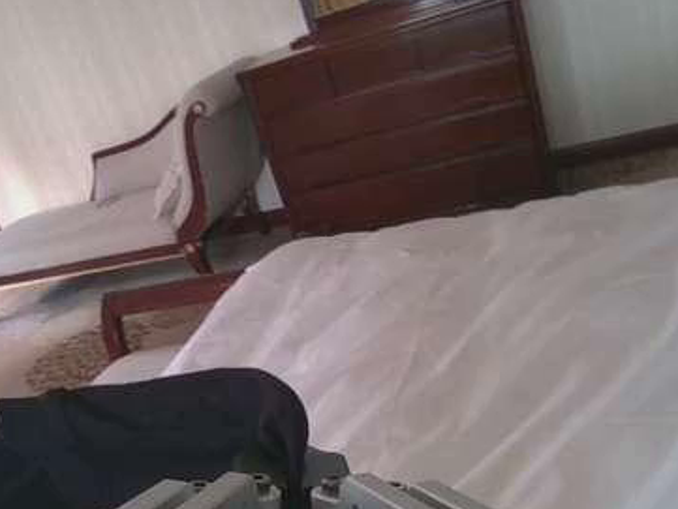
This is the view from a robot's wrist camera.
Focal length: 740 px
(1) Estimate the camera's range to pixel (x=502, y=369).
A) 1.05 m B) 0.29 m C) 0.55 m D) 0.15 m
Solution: A
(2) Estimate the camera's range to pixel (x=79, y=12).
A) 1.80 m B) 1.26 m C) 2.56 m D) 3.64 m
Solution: D
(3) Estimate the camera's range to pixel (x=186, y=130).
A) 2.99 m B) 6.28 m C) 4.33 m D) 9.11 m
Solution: A
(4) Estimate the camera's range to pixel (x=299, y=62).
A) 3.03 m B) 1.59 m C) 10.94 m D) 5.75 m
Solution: A
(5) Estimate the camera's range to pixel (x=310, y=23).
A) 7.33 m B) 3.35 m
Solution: B
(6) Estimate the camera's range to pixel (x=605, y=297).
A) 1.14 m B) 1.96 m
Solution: A
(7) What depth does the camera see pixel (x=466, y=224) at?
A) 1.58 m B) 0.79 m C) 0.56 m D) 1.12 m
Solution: A
